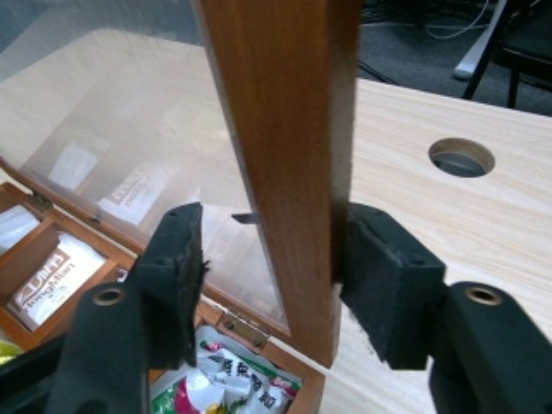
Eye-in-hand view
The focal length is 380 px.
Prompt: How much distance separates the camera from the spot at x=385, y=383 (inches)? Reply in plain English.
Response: About 8.4 inches.

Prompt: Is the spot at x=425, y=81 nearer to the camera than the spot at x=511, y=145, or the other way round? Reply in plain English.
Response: the spot at x=511, y=145

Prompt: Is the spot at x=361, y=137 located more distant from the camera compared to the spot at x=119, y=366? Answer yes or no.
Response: yes

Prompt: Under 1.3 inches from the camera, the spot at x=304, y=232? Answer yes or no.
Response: no

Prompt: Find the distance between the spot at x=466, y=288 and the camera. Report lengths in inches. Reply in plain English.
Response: The spot at x=466, y=288 sits about 2.8 inches away.

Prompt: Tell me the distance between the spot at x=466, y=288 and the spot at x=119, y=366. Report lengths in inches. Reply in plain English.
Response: Approximately 2.4 inches.

